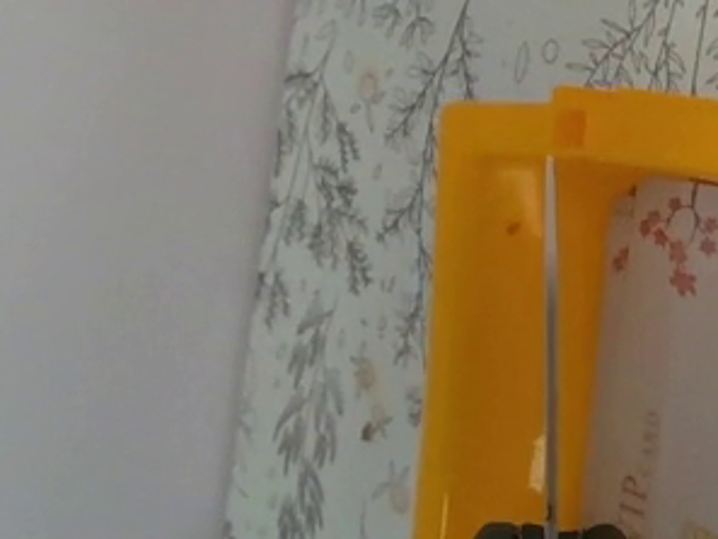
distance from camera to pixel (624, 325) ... 219 millimetres
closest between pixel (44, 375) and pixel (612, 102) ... pixel (612, 102)
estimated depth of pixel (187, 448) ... 421 millimetres
